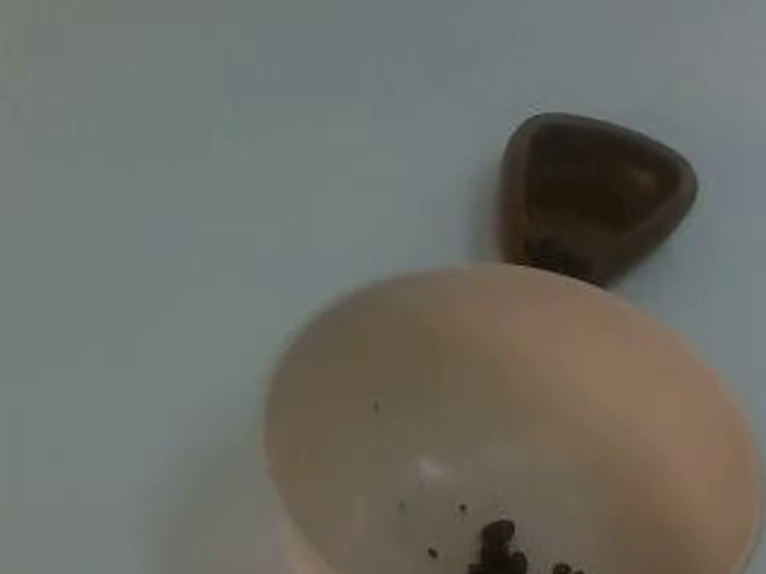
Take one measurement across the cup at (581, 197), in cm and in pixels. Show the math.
True span ≈ 7.1 cm
Endpoints: (500, 176), (680, 224)
Apparent span = sqrt((680 - 500)^2 + (224 - 176)^2) = 186 px
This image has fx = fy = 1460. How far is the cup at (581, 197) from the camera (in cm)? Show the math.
Distance = focal length * true span / apparent span = 1460 * 7.1 / 186 = 55.7 cm
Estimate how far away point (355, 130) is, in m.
0.622
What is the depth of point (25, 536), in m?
0.476
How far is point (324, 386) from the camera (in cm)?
46.0
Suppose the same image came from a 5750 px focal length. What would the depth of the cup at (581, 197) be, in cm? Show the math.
Distance = focal length * true span / apparent span = 5750 * 7.1 / 186 = 219.5 cm
